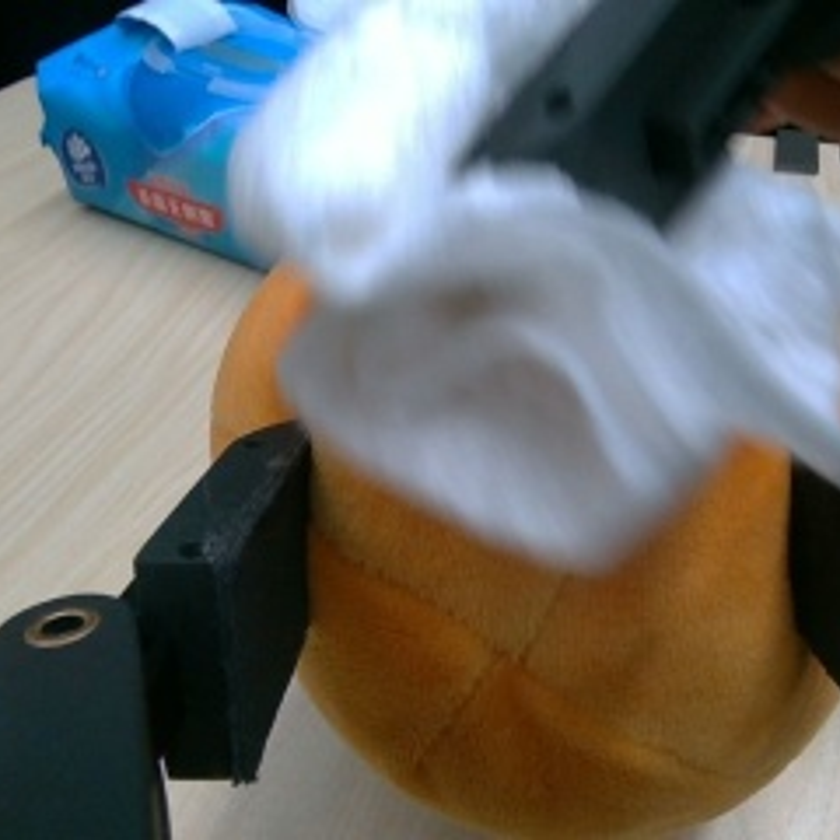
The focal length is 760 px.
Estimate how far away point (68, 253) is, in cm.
35.4
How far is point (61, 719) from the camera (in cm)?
5.3
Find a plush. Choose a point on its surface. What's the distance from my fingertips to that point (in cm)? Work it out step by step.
Where the fingertips would meet: pixel (543, 471), depth ≈ 11.4 cm
Plush: pixel (575, 705), depth ≈ 8.3 cm
Ahead = object depth − fingertip depth = 8.3 − 11.4 = -3.1 cm
Right of the fingertips ≈ 0.1 cm
Down from the fingertips ≈ 2.4 cm
Straight-line distance = √(ahead² + right² + down²) = √((-3.1)² + 0.1² + 2.4²) = 3.9 cm
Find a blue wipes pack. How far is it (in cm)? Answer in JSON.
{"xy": [152, 89], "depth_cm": 31.4}
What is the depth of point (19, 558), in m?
0.227
